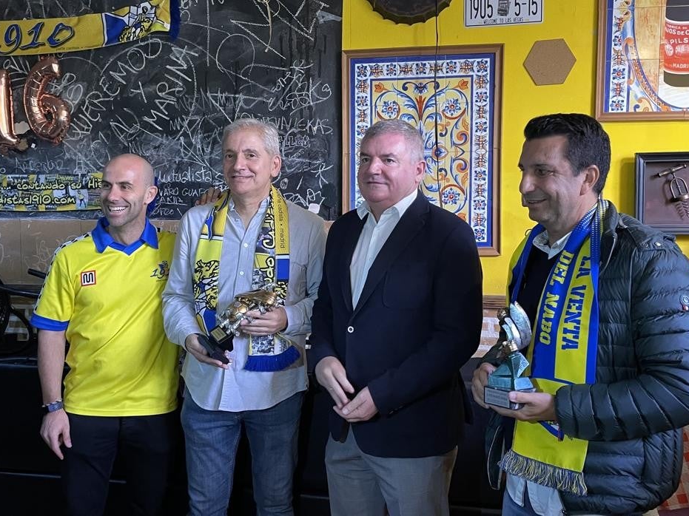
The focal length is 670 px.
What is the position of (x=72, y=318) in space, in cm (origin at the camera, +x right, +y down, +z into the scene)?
(-93, 21, 226)

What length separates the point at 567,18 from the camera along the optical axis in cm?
317

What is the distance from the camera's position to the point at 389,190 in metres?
1.87

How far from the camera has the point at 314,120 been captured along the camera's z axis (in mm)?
3394

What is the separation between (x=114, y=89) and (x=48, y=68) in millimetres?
399

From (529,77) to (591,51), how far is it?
11.9 inches

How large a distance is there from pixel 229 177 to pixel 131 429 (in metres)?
0.92

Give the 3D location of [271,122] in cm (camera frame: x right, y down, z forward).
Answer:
(-38, -70, 344)

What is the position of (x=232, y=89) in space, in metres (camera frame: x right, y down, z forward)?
(-0.59, -0.88, 3.46)

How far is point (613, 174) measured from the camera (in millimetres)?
3187

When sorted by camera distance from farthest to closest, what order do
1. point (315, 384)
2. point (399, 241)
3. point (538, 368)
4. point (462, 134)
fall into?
point (462, 134)
point (315, 384)
point (399, 241)
point (538, 368)

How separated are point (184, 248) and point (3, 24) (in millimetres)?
2371

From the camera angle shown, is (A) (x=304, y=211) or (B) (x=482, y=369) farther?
(A) (x=304, y=211)

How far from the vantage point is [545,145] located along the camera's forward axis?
4.85 ft

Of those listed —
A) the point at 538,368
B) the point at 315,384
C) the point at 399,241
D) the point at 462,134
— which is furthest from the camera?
the point at 462,134

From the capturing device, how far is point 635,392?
4.35 ft

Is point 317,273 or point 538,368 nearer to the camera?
point 538,368

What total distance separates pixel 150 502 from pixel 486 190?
2.07m

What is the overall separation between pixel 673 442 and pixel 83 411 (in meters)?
1.77

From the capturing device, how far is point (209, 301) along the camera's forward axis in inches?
83.2

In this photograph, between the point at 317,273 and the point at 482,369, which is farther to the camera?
the point at 317,273

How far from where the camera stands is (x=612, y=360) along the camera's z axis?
141 cm

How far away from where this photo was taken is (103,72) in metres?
3.57
